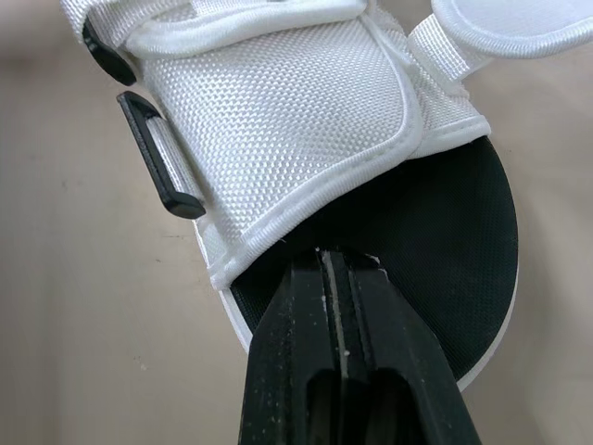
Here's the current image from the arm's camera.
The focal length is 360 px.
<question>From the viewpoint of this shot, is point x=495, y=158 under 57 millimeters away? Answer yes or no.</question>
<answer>no</answer>
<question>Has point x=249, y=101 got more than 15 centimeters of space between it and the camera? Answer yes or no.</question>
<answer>no</answer>
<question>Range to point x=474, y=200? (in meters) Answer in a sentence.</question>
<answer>From the viewpoint of this photo, point x=474, y=200 is 0.11 meters away.</answer>
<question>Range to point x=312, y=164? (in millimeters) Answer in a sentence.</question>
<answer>Looking through the camera, point x=312, y=164 is about 85 millimeters away.</answer>
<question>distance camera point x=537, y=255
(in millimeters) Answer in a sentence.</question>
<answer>Measured from the camera, point x=537, y=255 is 137 millimeters away.</answer>
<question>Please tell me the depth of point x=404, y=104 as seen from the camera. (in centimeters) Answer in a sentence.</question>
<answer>Point x=404, y=104 lies at roughly 10 centimeters from the camera.</answer>
